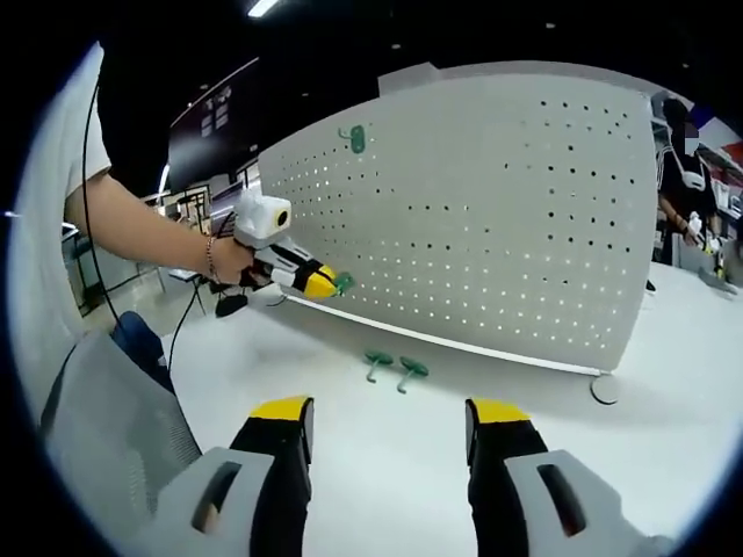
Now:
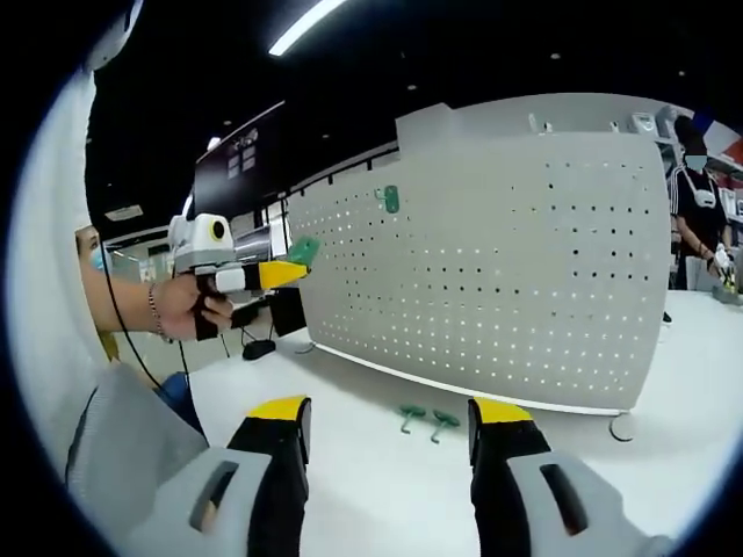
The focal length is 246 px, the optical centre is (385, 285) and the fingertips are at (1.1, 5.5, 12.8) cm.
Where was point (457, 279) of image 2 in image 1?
[430, 232]
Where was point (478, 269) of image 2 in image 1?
[451, 225]
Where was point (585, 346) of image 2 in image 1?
[563, 296]
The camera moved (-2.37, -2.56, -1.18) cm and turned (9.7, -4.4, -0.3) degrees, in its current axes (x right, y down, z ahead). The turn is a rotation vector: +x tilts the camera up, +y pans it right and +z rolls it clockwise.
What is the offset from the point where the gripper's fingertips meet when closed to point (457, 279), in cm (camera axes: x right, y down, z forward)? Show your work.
Same point in image 1: (430, 232)
Lens distortion: too large to triangulate
Estimated depth ≈ 33.0 cm
Right of the camera ≈ 10.0 cm
Down from the camera ≈ -0.8 cm
Offset = (right, down, depth) - fingertips = (10.0, -0.8, 33.0) - (1.1, 5.5, 12.8) = (8.9, -6.3, 20.2) cm
If I closed now, would that point be between the fingertips? no
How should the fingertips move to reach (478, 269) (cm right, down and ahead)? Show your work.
Same point in image 1: (451, 225)
Lens distortion: too large to triangulate
Estimated depth ≈ 31.1 cm
Right of the camera ≈ 12.4 cm
Down from the camera ≈ -2.1 cm
Offset = (right, down, depth) - fingertips = (12.4, -2.1, 31.1) - (1.1, 5.5, 12.8) = (11.3, -7.6, 18.3) cm
If I closed now, would that point be between the fingertips? no
